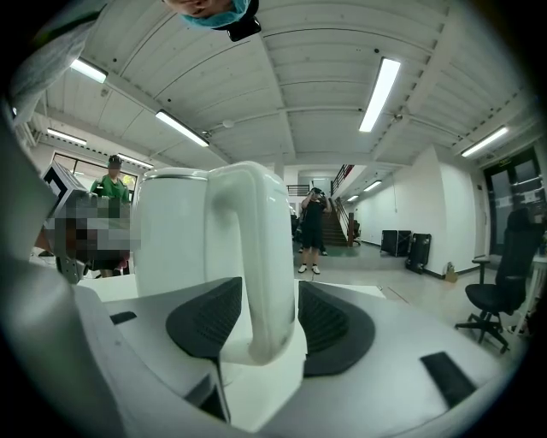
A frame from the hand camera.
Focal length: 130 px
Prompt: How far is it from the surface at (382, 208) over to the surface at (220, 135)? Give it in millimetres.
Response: about 5048 mm

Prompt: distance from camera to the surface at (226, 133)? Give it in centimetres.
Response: about 220.9 cm

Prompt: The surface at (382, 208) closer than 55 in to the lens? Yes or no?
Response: no

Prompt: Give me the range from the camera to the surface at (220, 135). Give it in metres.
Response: about 2.275 m

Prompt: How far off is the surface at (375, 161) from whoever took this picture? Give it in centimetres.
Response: about 235.7 cm

